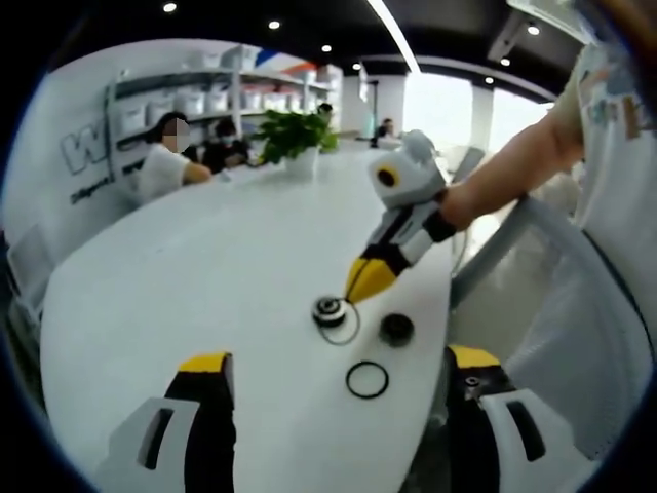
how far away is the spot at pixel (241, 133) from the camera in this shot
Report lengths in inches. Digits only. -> 88.5
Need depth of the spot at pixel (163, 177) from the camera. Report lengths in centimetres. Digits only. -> 81.9
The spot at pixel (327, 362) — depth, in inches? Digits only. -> 8.6
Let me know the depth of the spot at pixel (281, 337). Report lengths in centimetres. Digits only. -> 24.5
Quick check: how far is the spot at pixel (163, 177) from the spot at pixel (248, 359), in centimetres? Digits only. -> 111.6
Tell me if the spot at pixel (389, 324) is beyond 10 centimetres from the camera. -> yep
